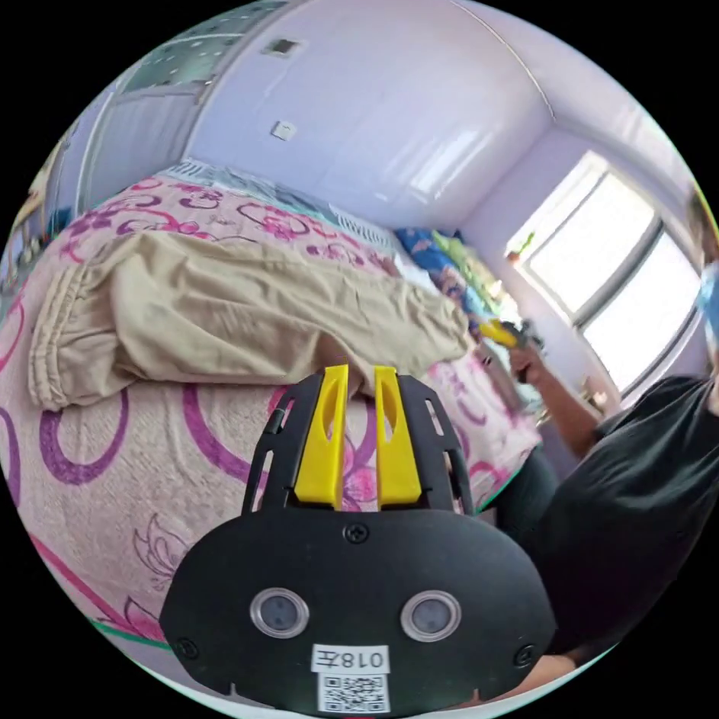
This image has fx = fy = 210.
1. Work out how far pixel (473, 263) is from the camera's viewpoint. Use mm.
1459mm, roughly.
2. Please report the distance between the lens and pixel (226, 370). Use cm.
The depth is 23.4cm.
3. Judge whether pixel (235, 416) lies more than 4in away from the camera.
Yes
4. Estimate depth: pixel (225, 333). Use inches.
I'd say 10.5in.
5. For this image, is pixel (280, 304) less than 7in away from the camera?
No
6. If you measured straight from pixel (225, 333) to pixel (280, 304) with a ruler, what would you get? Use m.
approx 0.128m
